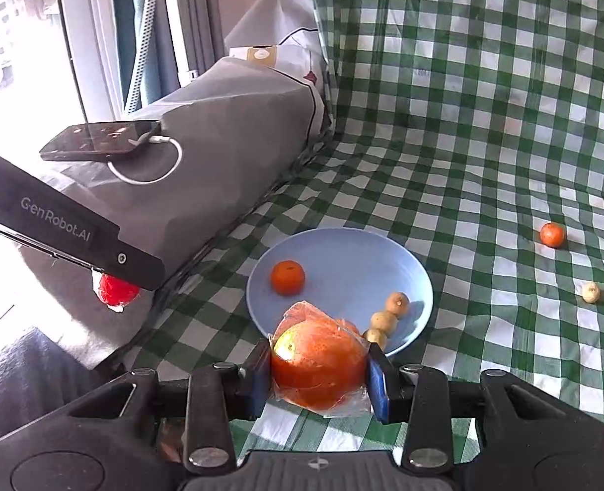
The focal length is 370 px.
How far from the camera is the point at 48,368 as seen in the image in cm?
25.4

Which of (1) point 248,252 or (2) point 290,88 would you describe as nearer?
(1) point 248,252

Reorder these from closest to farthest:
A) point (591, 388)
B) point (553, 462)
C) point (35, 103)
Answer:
point (553, 462) → point (591, 388) → point (35, 103)

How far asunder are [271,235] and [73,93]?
913mm

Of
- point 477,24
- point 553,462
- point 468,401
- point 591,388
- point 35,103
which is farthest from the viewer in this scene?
point 35,103

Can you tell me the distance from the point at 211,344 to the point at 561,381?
35.9 cm

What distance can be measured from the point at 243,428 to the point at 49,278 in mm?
222

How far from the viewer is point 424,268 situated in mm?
434

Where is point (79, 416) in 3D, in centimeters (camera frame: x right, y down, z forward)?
(-5.1, 3.8, 6.7)

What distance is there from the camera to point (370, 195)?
1.814ft

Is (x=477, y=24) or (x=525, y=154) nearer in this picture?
(x=477, y=24)

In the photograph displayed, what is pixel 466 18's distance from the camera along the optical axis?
1.712 feet

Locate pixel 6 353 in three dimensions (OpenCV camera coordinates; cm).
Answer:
(-26.3, 9.0, 24.1)

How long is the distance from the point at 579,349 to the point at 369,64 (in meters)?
0.587

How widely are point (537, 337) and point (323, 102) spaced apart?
49.5cm

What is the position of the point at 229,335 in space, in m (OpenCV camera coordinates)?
(-0.074, 0.091, 0.367)

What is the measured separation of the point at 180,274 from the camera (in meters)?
0.424

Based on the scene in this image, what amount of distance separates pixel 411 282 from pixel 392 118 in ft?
1.282

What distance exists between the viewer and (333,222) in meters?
0.507

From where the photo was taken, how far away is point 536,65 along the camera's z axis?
1.628ft

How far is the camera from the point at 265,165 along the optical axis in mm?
524

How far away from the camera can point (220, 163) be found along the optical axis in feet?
1.463

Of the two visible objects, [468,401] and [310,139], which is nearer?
[468,401]
